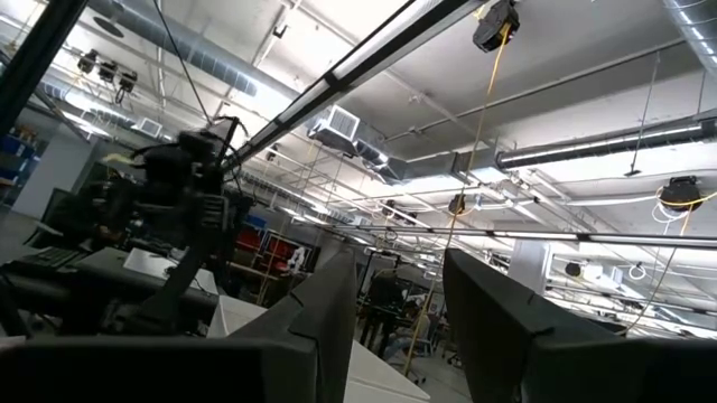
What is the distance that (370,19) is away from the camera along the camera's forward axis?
2555 mm

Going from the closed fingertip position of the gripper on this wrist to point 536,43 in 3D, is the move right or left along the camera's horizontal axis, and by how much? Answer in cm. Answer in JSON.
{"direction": "right", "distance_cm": 114.5}

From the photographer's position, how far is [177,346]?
0.035 meters

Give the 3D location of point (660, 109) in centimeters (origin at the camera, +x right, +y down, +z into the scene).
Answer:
(211.8, -67.6, 256.5)

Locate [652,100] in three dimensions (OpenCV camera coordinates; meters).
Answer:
(2.027, -0.728, 2.522)

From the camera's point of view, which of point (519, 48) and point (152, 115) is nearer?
point (519, 48)

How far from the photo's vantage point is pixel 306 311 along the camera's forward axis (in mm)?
68

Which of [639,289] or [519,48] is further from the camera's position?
[639,289]

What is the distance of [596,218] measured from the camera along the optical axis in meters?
4.393

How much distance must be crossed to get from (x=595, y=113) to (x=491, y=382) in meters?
3.368

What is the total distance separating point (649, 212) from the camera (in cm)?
383.7

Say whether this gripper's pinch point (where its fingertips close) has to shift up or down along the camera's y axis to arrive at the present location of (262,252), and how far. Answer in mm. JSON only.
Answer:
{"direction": "down", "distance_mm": 633}

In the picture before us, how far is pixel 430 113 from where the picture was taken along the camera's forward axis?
362.7 cm

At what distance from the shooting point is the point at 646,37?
2.119 meters

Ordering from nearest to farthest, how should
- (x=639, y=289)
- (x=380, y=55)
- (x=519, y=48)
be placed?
(x=380, y=55) < (x=519, y=48) < (x=639, y=289)

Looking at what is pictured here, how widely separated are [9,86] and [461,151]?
3.946m

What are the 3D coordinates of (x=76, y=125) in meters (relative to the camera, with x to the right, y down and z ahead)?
(-3.688, -0.998, 4.603)

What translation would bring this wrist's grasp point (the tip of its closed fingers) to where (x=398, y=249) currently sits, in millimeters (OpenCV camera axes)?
(519, 684, 5511)

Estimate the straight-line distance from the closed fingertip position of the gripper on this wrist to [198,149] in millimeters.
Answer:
547

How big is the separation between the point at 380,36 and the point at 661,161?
8.687 feet

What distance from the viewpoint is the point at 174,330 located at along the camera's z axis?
0.719 m

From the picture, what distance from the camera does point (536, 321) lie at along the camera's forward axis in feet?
0.206

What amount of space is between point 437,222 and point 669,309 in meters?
3.202

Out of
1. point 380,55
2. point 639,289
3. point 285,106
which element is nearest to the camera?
point 380,55

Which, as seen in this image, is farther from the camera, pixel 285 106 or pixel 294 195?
pixel 294 195

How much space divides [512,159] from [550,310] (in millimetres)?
3582

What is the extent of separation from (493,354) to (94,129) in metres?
5.878
